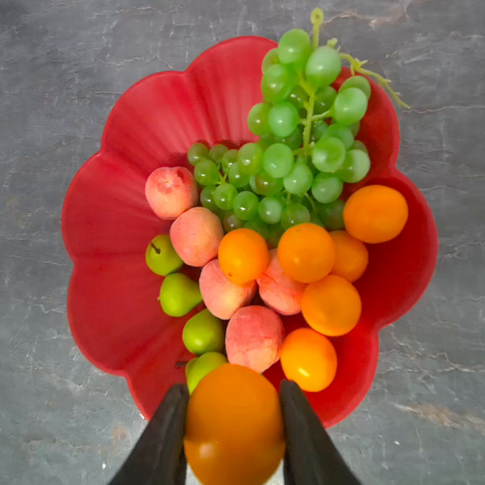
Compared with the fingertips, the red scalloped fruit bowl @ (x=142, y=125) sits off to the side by 77 millimeters left.
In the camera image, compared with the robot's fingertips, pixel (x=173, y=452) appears lower.
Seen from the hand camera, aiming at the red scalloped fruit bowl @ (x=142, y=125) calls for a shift up.
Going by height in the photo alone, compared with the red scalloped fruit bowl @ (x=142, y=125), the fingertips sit lower.
